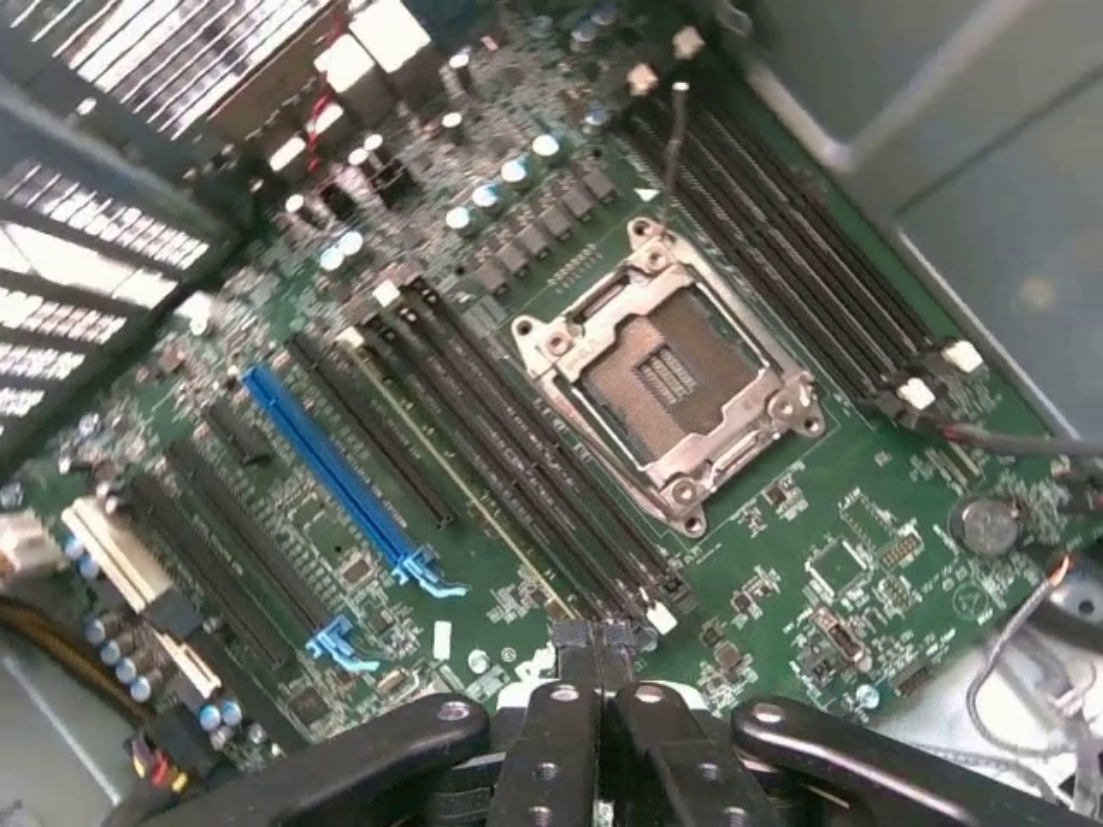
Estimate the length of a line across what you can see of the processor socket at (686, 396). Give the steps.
True size ~ 8.4 cm
Edge pixels: (593, 288), (745, 464)
Size in pixels = sqrt((745 - 593)**2 + (464 - 288)**2) = 233 px
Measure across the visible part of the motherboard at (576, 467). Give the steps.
True size ~ 28.8 cm
Edge pixels: (269, 734), (862, 219)
Size in pixels = sqrt((862 - 269)**2 + (734 - 219)**2) = 785 px
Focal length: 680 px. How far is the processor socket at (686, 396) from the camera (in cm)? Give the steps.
Depth = focal length * true size / size in pixels = 680 * 8.4 / 233 = 24.5 cm
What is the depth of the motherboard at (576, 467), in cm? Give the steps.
Depth = focal length * true size / size in pixels = 680 * 28.8 / 785 = 24.9 cm
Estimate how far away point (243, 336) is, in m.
0.258
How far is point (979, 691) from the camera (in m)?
0.258
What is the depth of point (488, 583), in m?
0.253
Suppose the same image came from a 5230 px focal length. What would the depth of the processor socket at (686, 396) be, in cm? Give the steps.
Depth = focal length * true size / size in pixels = 5230 * 8.4 / 233 = 188.5 cm
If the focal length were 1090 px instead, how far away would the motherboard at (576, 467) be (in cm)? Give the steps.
Depth = focal length * true size / size in pixels = 1090 * 28.8 / 785 = 40.0 cm
